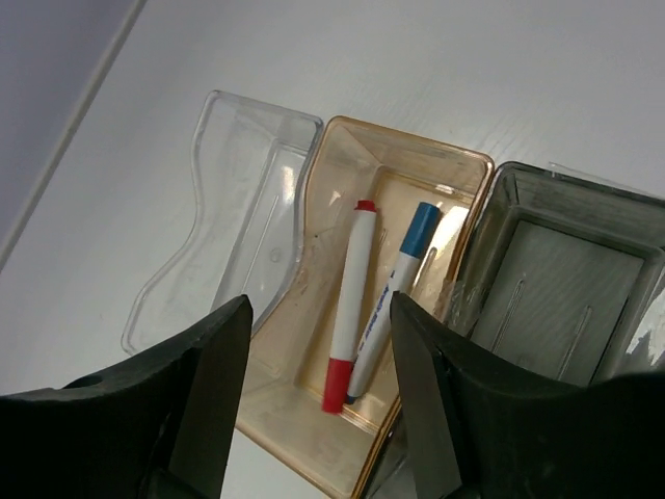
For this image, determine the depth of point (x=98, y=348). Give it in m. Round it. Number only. 0.34
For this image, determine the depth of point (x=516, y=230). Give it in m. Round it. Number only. 0.21
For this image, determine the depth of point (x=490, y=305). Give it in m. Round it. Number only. 0.22
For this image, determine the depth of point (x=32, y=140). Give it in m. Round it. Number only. 0.40
